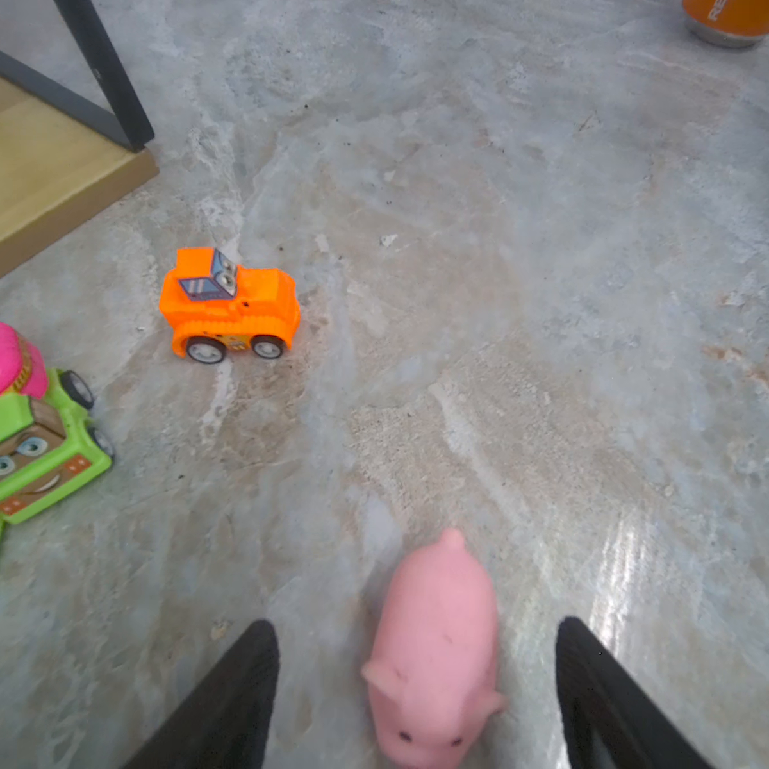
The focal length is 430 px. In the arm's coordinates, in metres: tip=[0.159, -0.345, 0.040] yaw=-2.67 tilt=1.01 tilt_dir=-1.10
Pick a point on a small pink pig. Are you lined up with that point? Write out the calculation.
Small pink pig: pixel (429, 671)
Spot straight below the gripper: (413, 644)
Offset right in the picture ≈ 0.004 m
Offset up in the picture ≈ -0.005 m
Picture right, in the arm's axes = (cos(yaw), sin(yaw)) = (cos(-2.67), sin(-2.67)) = (-0.891, -0.454)
Picture up, in the arm's axes = (-sin(yaw), cos(yaw)) = (0.454, -0.891)
Move = offset right × picture right + offset up × picture up = 0.004 × (-0.891, -0.454) + (-0.005) × (0.454, -0.891) = (-0.006, 0.003) m
Target = tip + move = (0.159, -0.345) + (-0.006, 0.003) = (0.153, -0.342) m
Length of the move = √((-0.006)² + 0.003²) = 0.007 m
Lined up (within 0.02 m)? 0.007 < 0.02, so yes
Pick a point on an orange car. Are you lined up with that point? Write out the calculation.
Orange car: pixel (228, 305)
Spot straight below the gripper: (413, 644)
Offset right in the picture ≈ -0.063 m
Offset up in the picture ≈ 0.095 m
Picture right, in the arm's axes = (cos(yaw), sin(yaw)) = (cos(-2.67), sin(-2.67)) = (-0.891, -0.454)
Picture up, in the arm's axes = (-sin(yaw), cos(yaw)) = (0.454, -0.891)
Move = offset right × picture right + offset up × picture up = -0.063 × (-0.891, -0.454) + 0.095 × (0.454, -0.891) = (0.099, -0.056) m
Target = tip + move = (0.159, -0.345) + (0.099, -0.056) = (0.258, -0.401) m
Length of the move = √(0.099² + (-0.056)²) = 0.114 m
Lined up (within 0.02 m)? 0.114 ≥ 0.02, so no
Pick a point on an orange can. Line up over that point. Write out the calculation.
Orange can: pixel (723, 27)
Spot straight below the gripper: (413, 644)
Offset right in the picture ≈ 0.205 m
Offset up in the picture ≈ 0.331 m
Picture right, in the arm's axes = (cos(yaw), sin(yaw)) = (cos(-2.67), sin(-2.67)) = (-0.891, -0.454)
Picture up, in the arm's axes = (-sin(yaw), cos(yaw)) = (0.454, -0.891)
Move = offset right × picture right + offset up × picture up = 0.205 × (-0.891, -0.454) + 0.331 × (0.454, -0.891) = (-0.032, -0.388) m
Target = tip + move = (0.159, -0.345) + (-0.032, -0.388) = (0.127, -0.733) m
Length of the move = √((-0.032)² + (-0.388)²) = 0.389 m
Lined up already (within 0.02 m)? 0.389 ≥ 0.02, so no
